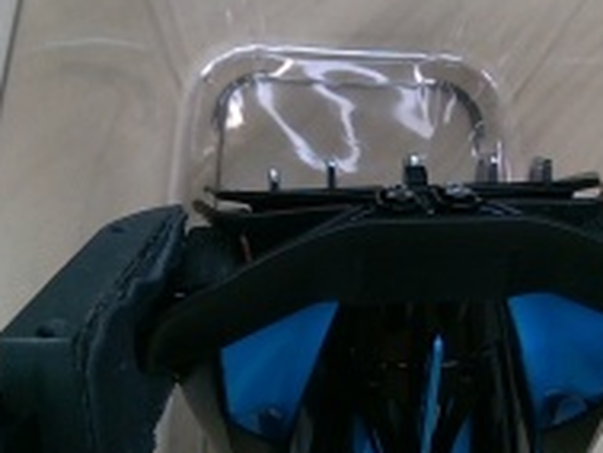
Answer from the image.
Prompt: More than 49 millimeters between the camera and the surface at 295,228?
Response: yep

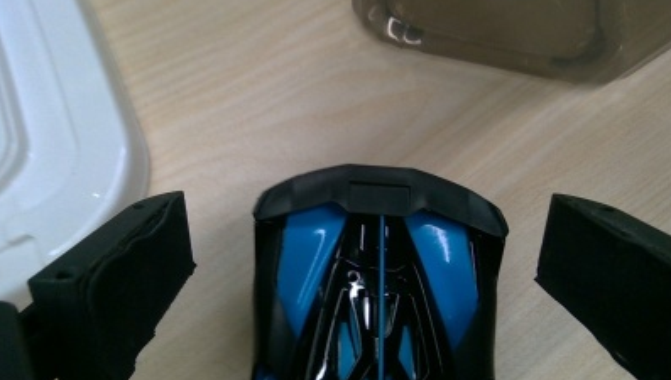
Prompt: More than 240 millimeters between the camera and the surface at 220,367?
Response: nope

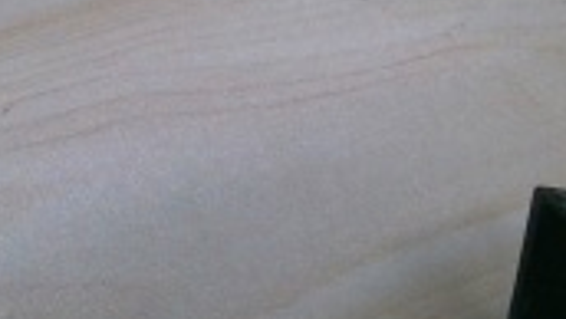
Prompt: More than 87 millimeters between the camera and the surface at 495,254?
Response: yep

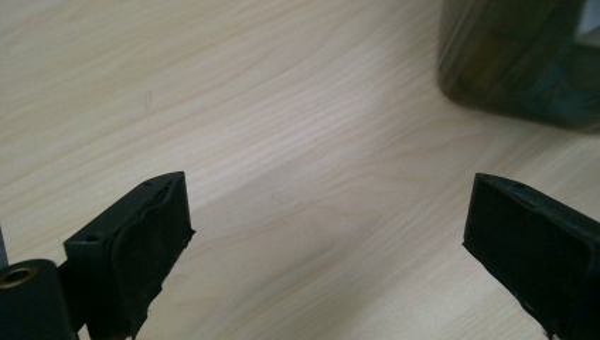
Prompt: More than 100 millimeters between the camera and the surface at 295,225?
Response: yep

